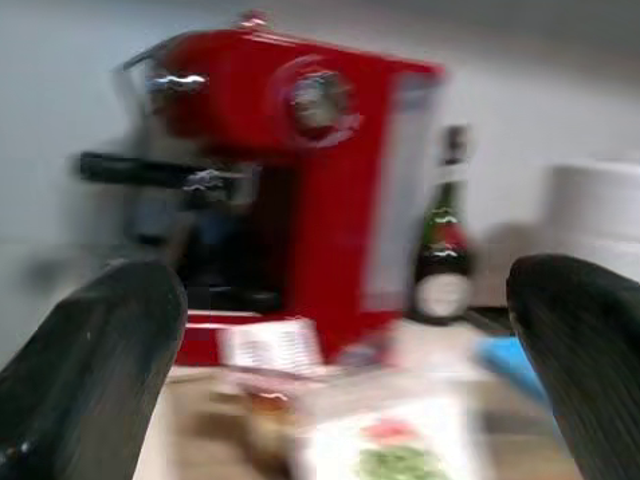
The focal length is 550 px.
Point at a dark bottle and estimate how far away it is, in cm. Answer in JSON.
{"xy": [446, 262], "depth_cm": 63.9}
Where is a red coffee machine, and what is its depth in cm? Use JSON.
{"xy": [248, 107], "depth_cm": 40.1}
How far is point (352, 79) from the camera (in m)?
0.424
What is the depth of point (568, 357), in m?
0.080
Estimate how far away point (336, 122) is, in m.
0.426
